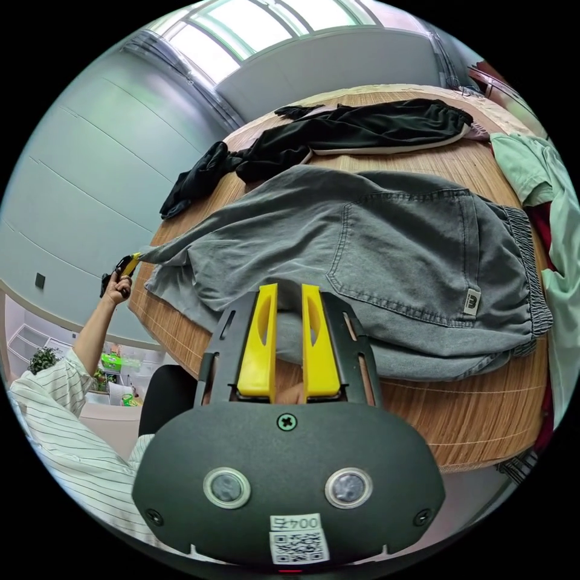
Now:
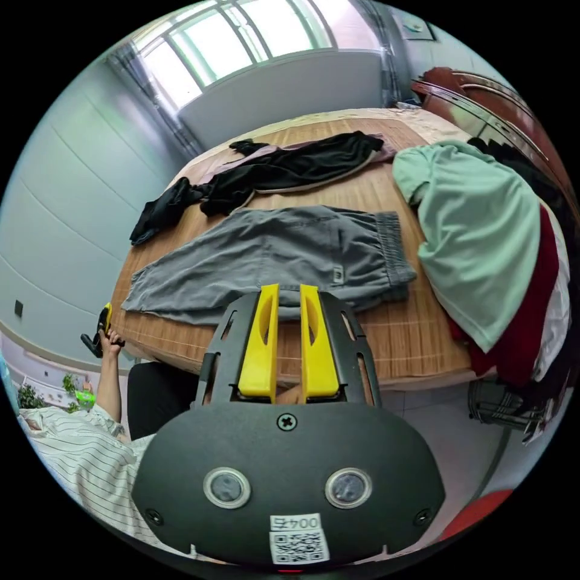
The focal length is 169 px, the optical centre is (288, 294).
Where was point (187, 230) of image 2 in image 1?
[222, 200]
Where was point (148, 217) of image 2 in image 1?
[179, 187]
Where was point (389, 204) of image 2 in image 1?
[501, 196]
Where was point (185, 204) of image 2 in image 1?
[221, 172]
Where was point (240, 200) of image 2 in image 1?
[291, 161]
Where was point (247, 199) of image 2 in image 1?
[301, 160]
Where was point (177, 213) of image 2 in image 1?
[211, 182]
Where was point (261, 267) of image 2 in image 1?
[328, 260]
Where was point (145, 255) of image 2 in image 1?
[175, 229]
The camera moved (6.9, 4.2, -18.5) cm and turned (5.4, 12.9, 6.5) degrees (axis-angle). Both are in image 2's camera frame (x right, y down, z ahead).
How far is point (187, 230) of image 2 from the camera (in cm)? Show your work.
Same point in image 1: (222, 200)
Lens distortion: too large to triangulate
Estimated depth ≈ 70.2 cm
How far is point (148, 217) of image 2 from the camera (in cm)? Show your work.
Same point in image 1: (179, 187)
Lens distortion: too large to triangulate
Estimated depth ≈ 79.5 cm
